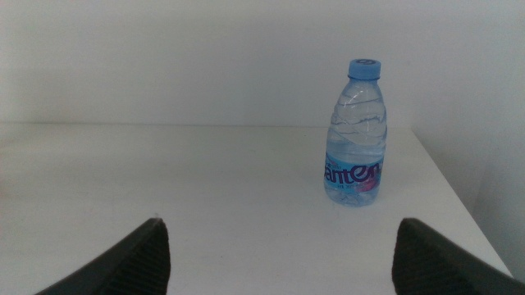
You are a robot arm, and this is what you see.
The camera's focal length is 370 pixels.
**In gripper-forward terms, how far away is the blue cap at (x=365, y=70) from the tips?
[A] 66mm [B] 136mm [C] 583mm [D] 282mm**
[D]

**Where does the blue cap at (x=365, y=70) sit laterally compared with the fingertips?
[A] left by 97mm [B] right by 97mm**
[B]

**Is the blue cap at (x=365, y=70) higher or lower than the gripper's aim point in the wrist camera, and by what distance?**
up by 13mm

